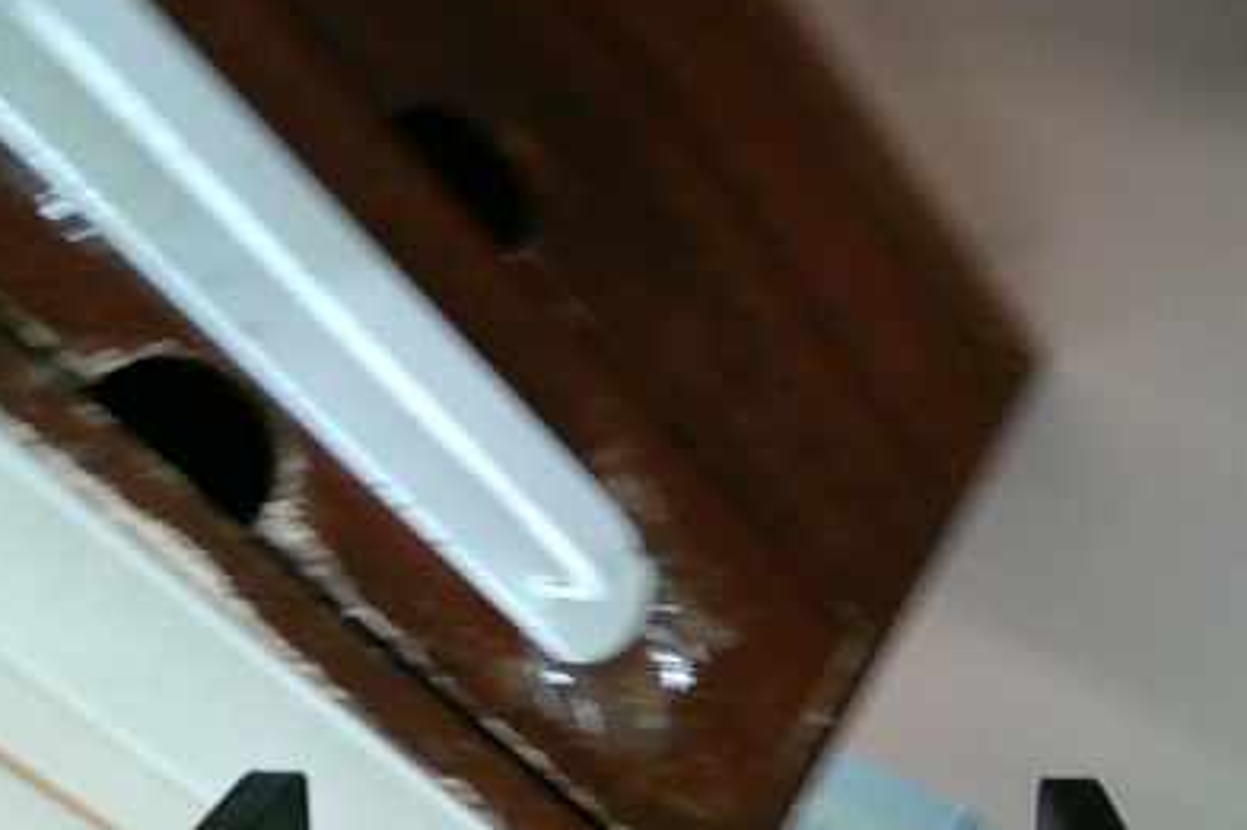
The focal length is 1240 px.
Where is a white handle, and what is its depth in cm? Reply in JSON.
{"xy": [42, 42], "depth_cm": 21.6}
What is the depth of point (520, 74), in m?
0.29
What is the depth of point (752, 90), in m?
0.33
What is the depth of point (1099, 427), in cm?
43.6
